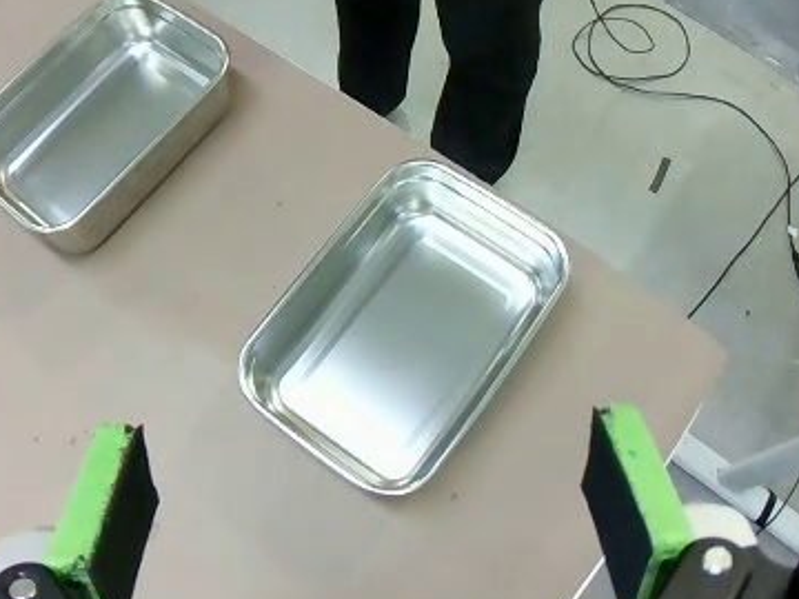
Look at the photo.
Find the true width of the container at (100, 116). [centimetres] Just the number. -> 19.3
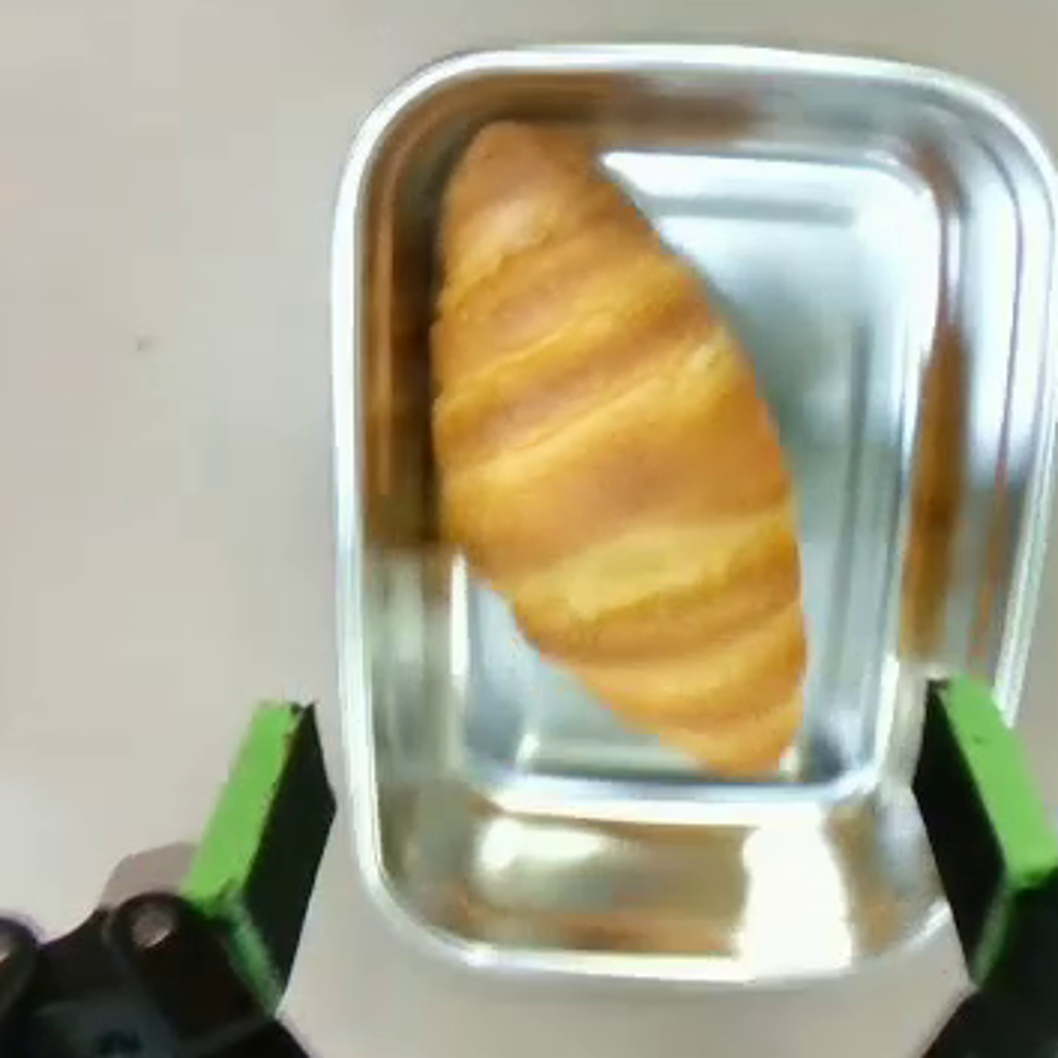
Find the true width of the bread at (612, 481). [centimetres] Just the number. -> 6.6
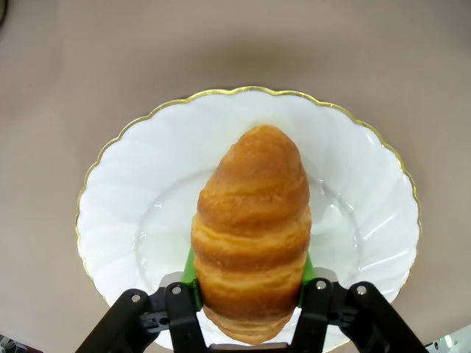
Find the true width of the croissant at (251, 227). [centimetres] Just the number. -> 5.6
